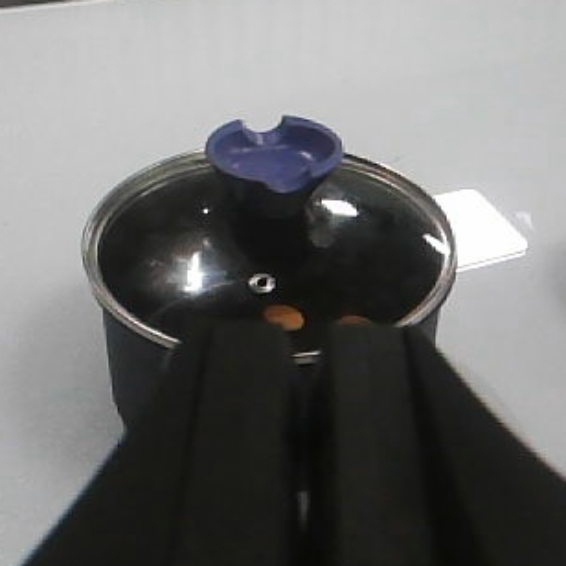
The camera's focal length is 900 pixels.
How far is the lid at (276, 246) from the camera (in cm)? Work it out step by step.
Real span ≈ 16.7 cm
Opposite edges: (87, 264), (449, 230)
Span in pixels = sqrt((449 - 87)^2 + (264 - 230)^2) = 364 px
Depth = focal length * real span / span in pixels = 900 * 16.7 / 364 = 41.3 cm
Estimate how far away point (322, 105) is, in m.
0.725
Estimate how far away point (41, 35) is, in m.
0.819
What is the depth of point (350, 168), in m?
0.474
